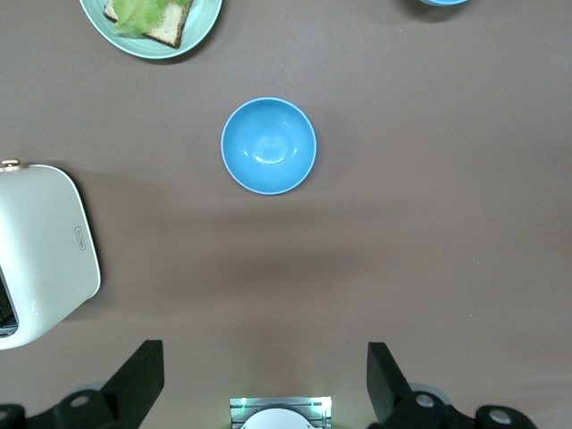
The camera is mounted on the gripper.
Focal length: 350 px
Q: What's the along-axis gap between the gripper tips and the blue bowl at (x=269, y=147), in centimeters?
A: 37.8cm in the pointing direction.
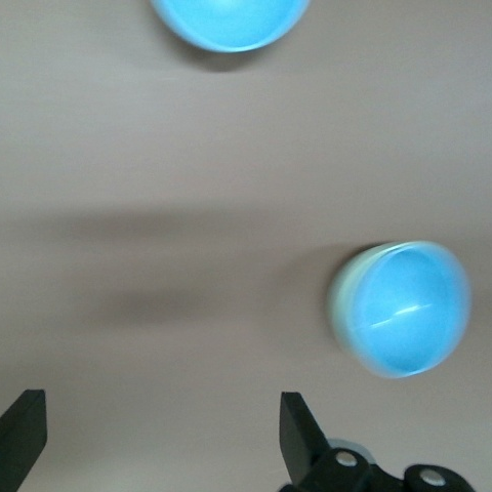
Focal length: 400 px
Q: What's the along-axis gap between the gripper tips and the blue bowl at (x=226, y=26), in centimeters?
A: 21.7cm in the pointing direction.
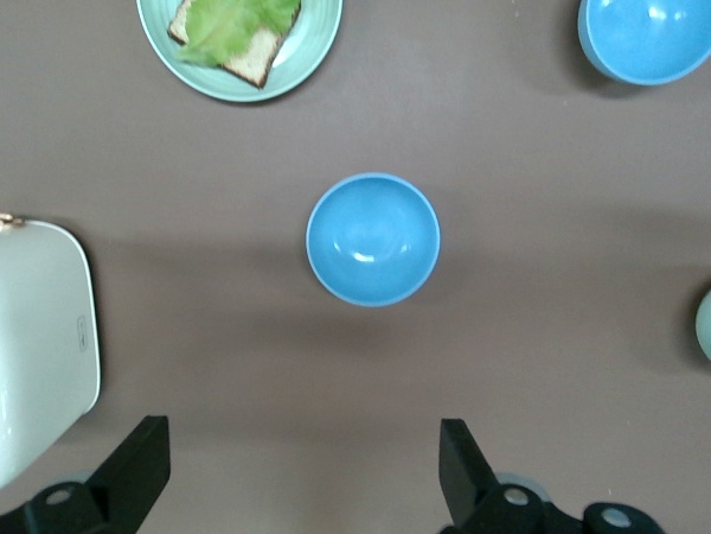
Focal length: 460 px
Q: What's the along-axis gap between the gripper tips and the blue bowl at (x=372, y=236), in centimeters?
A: 34.6cm in the pointing direction.
